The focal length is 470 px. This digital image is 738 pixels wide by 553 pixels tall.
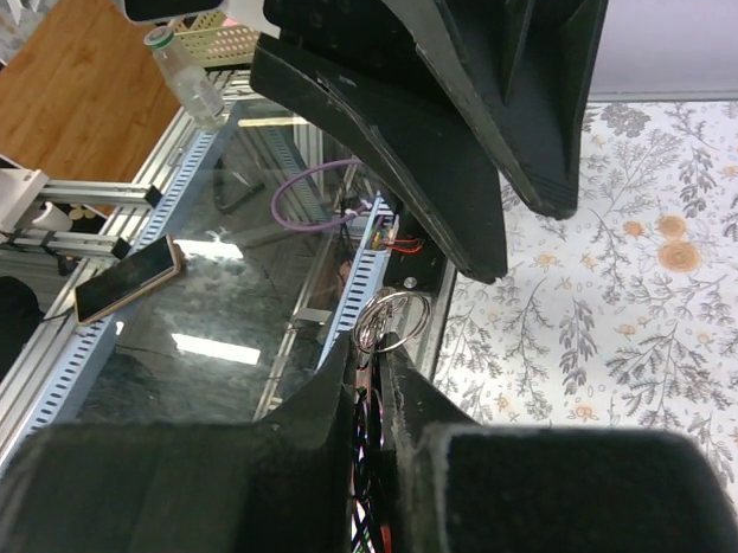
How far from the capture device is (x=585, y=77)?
137 millimetres

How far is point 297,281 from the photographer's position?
24.06 inches

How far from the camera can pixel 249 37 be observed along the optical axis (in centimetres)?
85.8

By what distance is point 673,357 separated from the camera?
1.449 feet

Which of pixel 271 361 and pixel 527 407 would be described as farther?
pixel 271 361

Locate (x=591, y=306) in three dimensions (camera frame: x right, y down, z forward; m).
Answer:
(0.237, 0.032, 0.488)

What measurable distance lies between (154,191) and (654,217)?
2.354 ft

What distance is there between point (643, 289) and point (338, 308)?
0.34 m

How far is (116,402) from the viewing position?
0.59 metres

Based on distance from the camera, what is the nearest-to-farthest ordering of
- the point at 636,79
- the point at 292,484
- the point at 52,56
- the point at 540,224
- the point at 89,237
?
the point at 292,484, the point at 540,224, the point at 636,79, the point at 89,237, the point at 52,56

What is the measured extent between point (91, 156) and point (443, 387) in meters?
1.65

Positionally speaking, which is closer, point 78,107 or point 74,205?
point 74,205

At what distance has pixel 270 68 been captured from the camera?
0.17 meters

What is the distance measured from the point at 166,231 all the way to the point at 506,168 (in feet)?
2.30

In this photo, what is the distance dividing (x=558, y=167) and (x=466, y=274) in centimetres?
4.5

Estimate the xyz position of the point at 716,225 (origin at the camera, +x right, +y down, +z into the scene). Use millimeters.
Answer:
(380, -56, 499)

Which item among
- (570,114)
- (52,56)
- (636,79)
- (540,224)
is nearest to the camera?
(570,114)

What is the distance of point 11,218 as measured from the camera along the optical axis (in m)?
0.78

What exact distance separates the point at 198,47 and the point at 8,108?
868 millimetres

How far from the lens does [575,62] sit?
14.1 cm

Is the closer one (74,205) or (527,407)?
(527,407)

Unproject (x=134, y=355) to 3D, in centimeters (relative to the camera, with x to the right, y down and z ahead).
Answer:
(-31.4, 10.6, 61.8)

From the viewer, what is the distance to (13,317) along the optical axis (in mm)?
828
